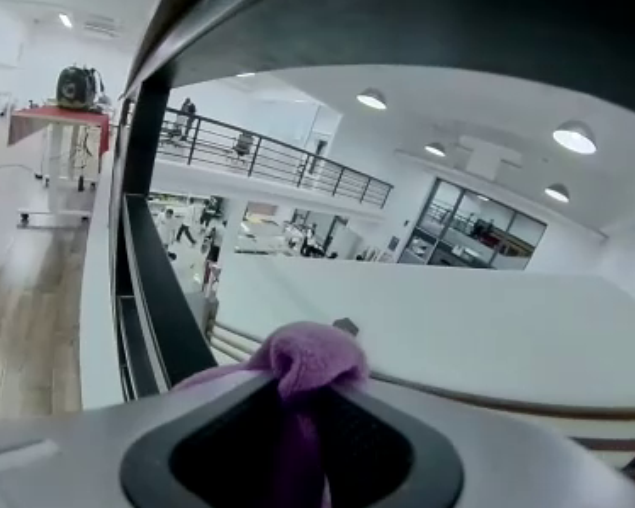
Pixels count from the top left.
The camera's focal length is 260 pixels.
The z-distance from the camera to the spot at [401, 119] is 6.51 metres.
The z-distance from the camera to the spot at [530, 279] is 1.09 metres.
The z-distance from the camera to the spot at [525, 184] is 4.98 metres.
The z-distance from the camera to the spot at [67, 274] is 1.00 metres.
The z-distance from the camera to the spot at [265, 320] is 2.59 metres.
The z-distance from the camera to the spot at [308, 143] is 6.45 metres.
